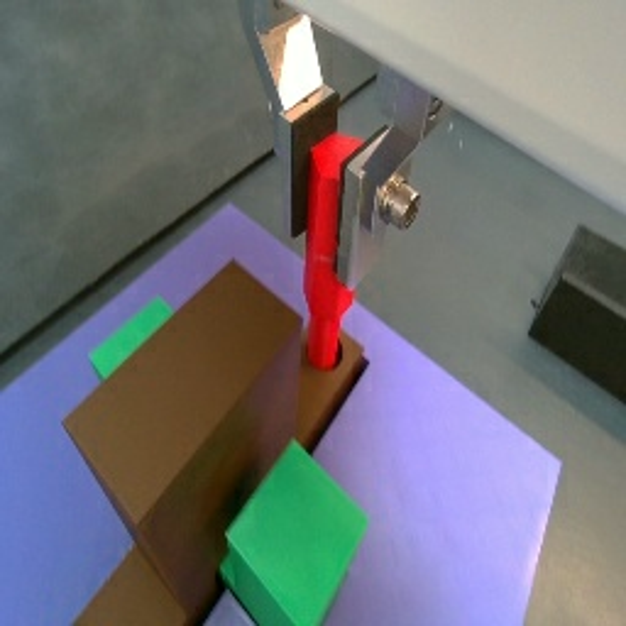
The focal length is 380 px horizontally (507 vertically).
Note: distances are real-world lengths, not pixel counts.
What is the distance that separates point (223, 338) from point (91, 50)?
0.28 meters

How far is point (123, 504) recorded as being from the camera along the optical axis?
8.5 cm

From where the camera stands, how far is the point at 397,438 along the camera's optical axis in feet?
0.61

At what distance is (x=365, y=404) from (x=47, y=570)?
144 millimetres

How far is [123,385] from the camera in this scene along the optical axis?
9.9 centimetres

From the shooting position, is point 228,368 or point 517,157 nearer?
point 228,368

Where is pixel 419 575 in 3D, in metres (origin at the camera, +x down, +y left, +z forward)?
(0.080, -0.046, 0.155)

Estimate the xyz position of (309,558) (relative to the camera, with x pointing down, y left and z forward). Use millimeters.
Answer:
(50, -1, 105)

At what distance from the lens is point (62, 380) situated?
18.9cm

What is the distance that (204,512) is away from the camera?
4.28 inches

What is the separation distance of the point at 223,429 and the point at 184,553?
0.111 ft

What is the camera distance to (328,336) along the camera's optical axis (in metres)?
0.18

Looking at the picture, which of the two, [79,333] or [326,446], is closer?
[326,446]

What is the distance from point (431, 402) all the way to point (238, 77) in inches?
11.95

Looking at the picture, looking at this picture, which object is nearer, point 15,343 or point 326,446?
point 326,446

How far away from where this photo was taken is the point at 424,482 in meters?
0.17

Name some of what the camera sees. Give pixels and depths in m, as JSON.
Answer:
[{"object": "brown board", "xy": [204, 429], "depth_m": 0.095}, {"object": "red peg", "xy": [326, 248], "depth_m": 0.144}]

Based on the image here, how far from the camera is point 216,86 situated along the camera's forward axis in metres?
0.36
